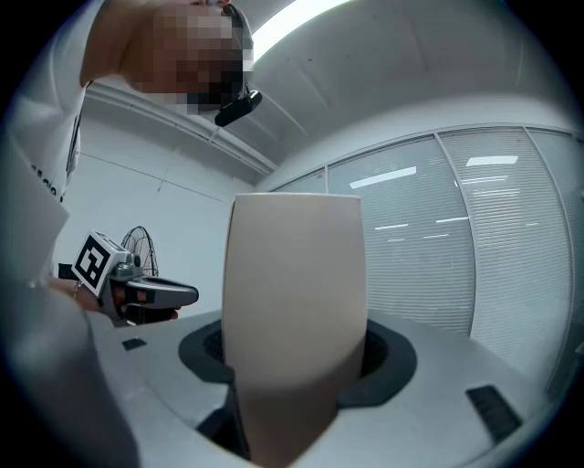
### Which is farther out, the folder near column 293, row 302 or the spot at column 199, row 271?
The spot at column 199, row 271, it's more distant.

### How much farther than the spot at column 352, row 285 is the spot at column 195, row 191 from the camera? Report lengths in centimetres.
155.9 cm.

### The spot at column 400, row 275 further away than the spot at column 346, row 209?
yes

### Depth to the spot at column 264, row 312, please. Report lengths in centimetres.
Close to 6.0 cm.

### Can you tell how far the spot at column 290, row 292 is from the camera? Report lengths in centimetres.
The camera is 6.2 cm from the spot at column 290, row 292.

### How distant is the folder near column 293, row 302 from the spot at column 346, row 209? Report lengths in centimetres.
The distance is about 5.5 cm.

